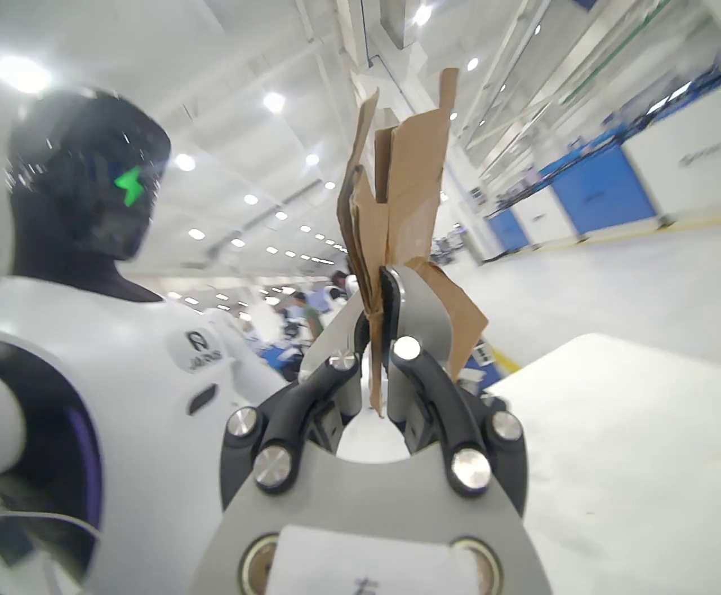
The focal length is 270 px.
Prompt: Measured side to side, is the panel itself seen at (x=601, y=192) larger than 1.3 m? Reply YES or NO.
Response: NO

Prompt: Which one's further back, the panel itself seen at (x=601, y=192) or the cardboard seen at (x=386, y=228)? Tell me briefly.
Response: I'd go with the panel itself.

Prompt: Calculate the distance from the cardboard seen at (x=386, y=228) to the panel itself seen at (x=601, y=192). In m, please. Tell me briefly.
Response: Approximately 4.58 m.

